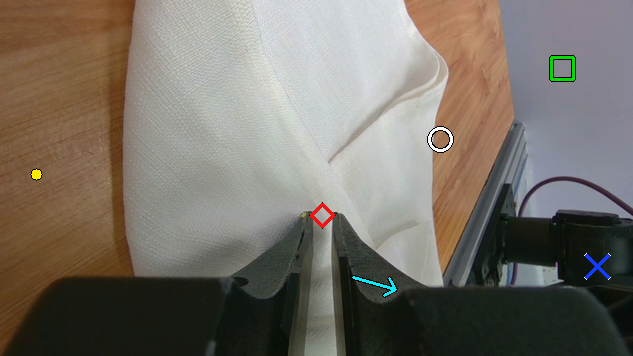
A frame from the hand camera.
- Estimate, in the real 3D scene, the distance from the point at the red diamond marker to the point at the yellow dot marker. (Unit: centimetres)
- That's roughly 11.6 cm.
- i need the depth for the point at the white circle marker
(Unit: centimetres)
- It's roughly 31.2 cm from the lens.
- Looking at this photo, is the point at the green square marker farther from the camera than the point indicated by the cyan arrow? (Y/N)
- Y.
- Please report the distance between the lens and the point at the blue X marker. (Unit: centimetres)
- Looks like 33.7 cm.
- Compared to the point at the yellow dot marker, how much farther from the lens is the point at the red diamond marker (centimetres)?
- It's 8.2 cm farther away.
